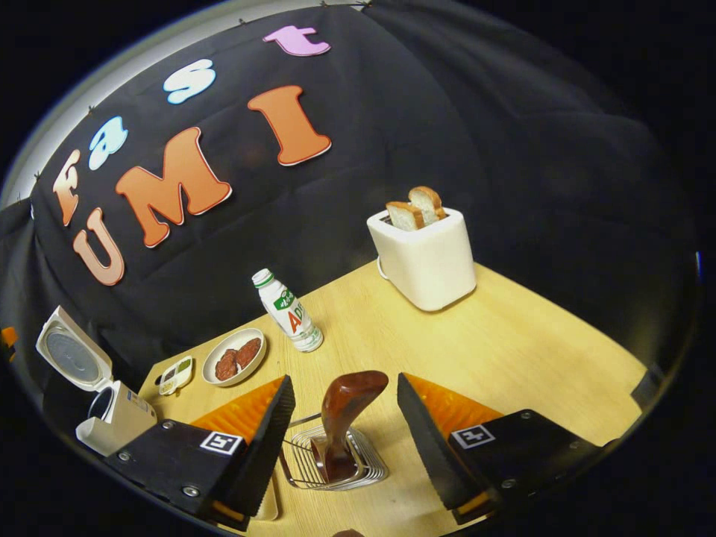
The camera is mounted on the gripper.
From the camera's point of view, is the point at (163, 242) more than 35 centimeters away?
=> yep
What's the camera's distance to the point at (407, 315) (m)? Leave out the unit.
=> 0.418
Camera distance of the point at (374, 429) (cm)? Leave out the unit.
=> 23.3
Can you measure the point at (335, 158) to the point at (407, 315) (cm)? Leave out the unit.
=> 48.5
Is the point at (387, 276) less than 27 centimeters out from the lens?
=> nope
